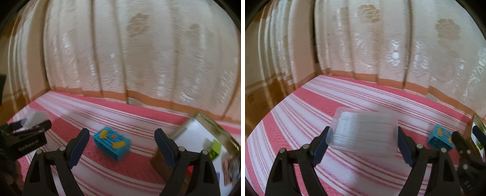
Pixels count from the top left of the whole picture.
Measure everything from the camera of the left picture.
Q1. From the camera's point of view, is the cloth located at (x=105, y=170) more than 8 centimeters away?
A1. Yes

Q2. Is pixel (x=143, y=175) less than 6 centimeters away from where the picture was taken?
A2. No

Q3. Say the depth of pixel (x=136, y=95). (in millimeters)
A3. Its depth is about 320 millimeters.

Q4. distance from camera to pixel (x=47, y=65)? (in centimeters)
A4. Pixel (x=47, y=65) sits about 36.1 centimeters away.

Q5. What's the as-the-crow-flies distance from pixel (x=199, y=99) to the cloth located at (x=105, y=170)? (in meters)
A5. Around 0.325 meters, point to point.

